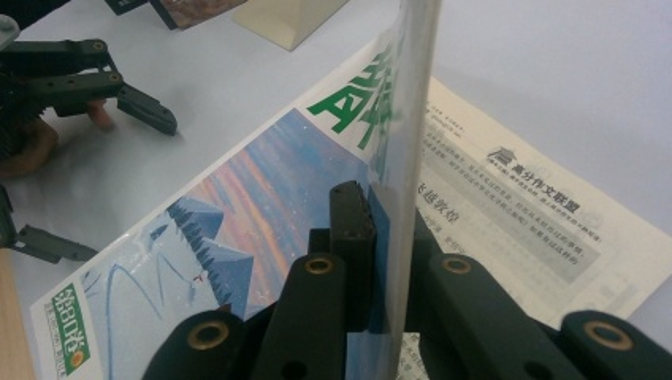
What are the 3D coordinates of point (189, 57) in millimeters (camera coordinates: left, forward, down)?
(121, 283, -109)

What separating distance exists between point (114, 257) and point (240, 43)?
0.183 m

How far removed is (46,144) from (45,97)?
67 mm

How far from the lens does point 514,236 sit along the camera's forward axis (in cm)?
16.5

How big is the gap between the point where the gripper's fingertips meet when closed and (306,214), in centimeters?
8.6

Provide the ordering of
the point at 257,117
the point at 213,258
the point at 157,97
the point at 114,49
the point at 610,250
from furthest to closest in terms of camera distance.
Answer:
the point at 114,49
the point at 157,97
the point at 257,117
the point at 213,258
the point at 610,250

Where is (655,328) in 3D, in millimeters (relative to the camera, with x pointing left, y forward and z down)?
(-128, 137, 56)

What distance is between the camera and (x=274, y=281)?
0.181 meters

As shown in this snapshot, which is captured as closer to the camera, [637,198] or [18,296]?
[637,198]

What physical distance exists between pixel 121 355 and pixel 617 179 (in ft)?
0.885

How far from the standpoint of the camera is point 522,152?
0.184 m

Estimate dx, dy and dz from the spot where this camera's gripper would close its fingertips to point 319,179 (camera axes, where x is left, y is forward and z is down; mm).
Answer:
(18, 91, -12)

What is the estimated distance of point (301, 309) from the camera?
0.199ft

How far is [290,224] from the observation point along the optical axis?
0.636ft

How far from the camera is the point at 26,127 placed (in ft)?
0.790

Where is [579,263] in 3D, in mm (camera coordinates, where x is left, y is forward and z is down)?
(-109, 153, 33)

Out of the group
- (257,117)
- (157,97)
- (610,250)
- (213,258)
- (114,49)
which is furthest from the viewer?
(114,49)

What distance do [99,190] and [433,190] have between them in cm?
22.5

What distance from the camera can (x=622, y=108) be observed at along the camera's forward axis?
184 mm

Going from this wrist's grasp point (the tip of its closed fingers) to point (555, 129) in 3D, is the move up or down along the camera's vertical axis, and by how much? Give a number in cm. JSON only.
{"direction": "up", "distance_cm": 4.0}

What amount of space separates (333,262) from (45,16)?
1.573 feet

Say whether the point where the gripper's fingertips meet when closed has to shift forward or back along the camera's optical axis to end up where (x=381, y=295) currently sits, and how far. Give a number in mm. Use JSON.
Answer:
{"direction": "back", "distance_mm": 34}

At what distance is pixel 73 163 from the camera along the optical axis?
0.848 feet

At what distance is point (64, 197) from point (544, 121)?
1.046 ft

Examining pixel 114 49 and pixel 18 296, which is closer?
pixel 18 296

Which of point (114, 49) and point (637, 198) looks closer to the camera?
point (637, 198)

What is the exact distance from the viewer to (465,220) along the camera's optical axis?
17.3 cm
